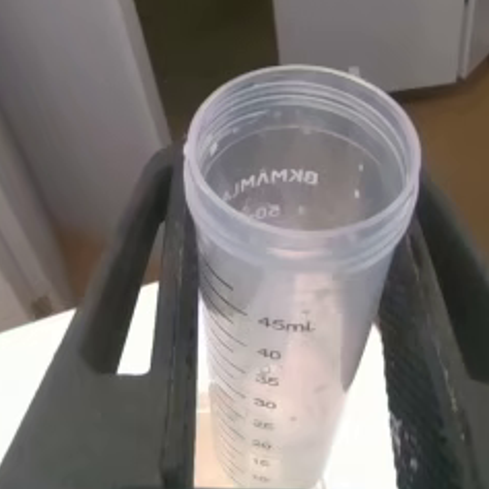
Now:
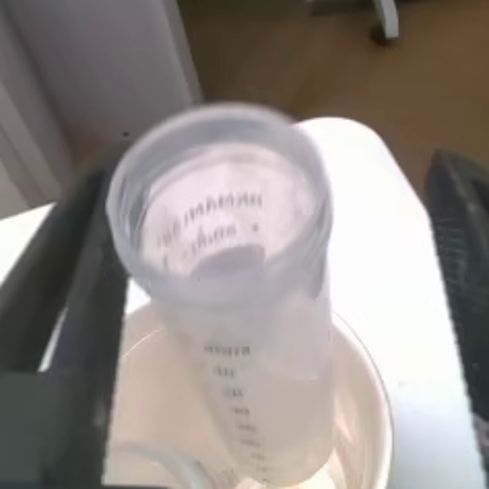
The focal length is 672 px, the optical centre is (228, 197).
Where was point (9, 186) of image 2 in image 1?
[2, 284]
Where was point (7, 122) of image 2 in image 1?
[3, 224]
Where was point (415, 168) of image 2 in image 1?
hidden
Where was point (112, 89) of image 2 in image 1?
[102, 190]
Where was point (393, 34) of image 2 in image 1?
hidden
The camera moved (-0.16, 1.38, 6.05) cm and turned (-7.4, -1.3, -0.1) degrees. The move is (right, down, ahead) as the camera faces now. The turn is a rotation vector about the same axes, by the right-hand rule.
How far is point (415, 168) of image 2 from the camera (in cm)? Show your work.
Match in image 1: hidden, so can't triangulate
Depth ≈ 118.3 cm
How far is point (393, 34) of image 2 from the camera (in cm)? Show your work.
Match in image 1: hidden, so can't triangulate
Depth ≈ 134.5 cm
